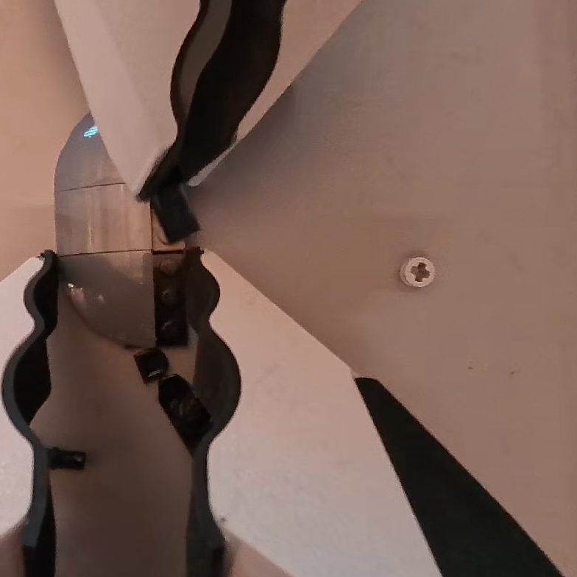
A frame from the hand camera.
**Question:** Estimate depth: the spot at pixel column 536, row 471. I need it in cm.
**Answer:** 17 cm.

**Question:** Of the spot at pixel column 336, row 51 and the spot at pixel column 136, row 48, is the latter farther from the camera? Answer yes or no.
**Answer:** No.

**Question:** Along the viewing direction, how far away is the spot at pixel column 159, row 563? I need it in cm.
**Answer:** 15 cm.

